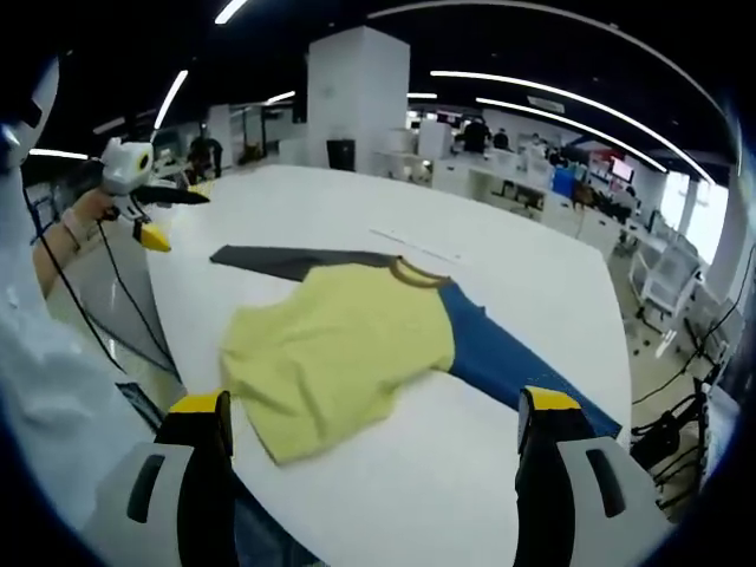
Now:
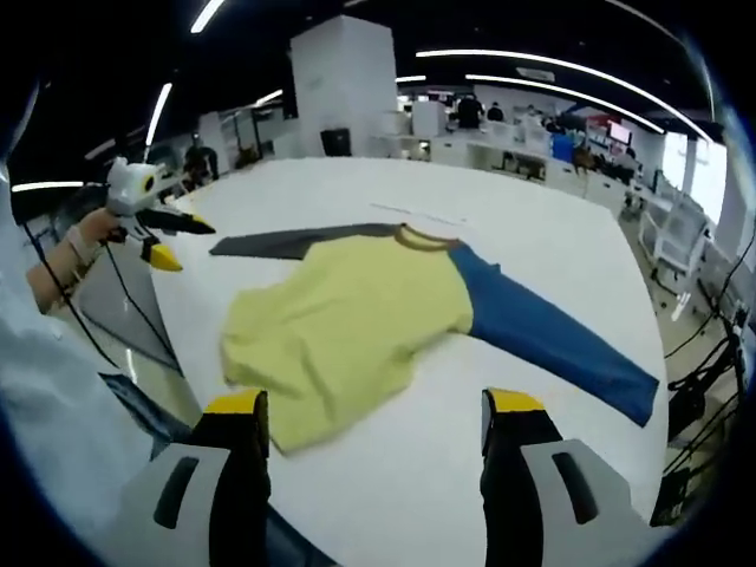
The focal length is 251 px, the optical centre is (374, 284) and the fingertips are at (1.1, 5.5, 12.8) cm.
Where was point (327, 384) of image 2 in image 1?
[320, 407]
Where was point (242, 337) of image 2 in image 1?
[240, 353]
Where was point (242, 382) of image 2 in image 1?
[240, 396]
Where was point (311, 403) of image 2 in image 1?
[303, 422]
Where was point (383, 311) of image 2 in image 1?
[373, 344]
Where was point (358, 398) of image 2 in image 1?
[346, 422]
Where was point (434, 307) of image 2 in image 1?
[419, 344]
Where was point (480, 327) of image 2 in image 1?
[460, 367]
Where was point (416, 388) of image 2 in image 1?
[396, 418]
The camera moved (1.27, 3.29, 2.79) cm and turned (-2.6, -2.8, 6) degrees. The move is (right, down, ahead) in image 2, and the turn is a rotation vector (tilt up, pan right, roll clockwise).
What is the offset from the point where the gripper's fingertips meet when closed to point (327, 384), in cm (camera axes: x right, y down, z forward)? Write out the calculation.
In image 1: (320, 407)
Lens distortion: too large to triangulate
Depth ≈ 23.4 cm
Right of the camera ≈ -4.6 cm
Down from the camera ≈ 10.0 cm
Offset = (right, down, depth) - fingertips = (-4.6, 10.0, 23.4) - (1.1, 5.5, 12.8) = (-5.7, 4.5, 10.6) cm
Between the fingers? no
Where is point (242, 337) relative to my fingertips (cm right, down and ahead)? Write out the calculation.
In image 1: (240, 353)
Lens distortion: too large to triangulate
Depth ≈ 30.0 cm
Right of the camera ≈ -17.7 cm
Down from the camera ≈ 7.1 cm
Offset = (right, down, depth) - fingertips = (-17.7, 7.1, 30.0) - (1.1, 5.5, 12.8) = (-18.8, 1.6, 17.2) cm
Between the fingers? no
